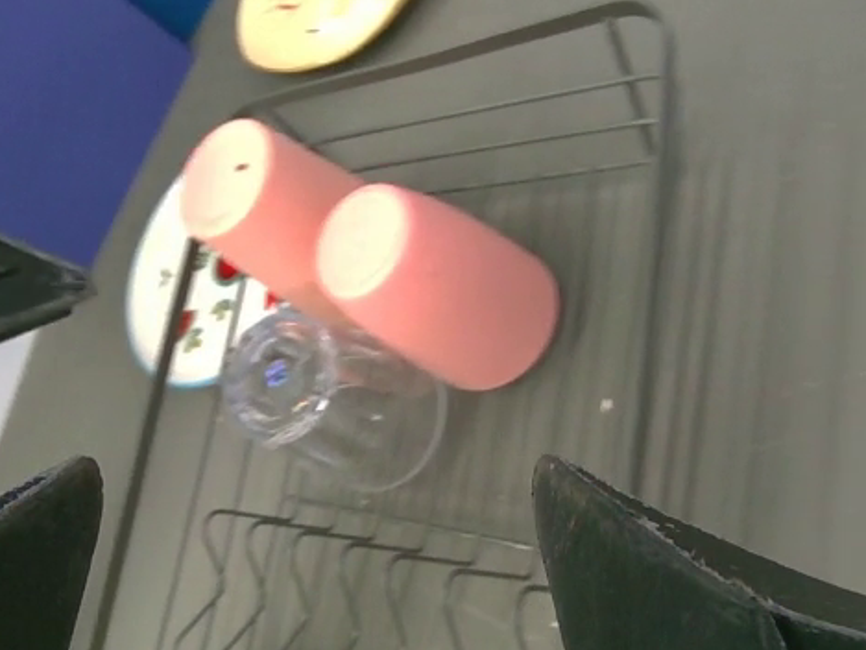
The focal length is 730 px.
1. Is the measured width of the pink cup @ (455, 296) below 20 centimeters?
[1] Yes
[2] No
[1]
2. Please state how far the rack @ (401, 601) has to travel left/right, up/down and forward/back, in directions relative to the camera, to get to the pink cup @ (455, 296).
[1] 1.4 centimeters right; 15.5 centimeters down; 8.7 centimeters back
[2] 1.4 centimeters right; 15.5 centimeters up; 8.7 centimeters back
[2]
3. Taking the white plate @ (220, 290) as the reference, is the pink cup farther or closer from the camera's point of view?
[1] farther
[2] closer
[2]
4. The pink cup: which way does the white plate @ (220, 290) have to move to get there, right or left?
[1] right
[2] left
[1]
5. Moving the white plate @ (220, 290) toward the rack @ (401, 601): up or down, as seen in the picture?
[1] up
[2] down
[2]
